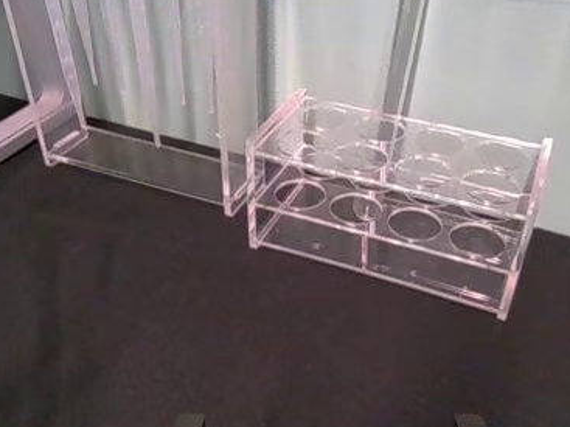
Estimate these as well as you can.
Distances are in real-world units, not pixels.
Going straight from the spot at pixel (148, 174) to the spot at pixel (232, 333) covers 16.0 cm.
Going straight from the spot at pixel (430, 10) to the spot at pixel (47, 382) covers 28.3 cm.
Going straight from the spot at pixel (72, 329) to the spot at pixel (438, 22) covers 26.2 cm.
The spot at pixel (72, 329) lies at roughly 31.8 cm from the camera.
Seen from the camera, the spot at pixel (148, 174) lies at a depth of 43.1 cm.
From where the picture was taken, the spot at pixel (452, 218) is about 35.4 cm away.
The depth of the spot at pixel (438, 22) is 34.9 cm.
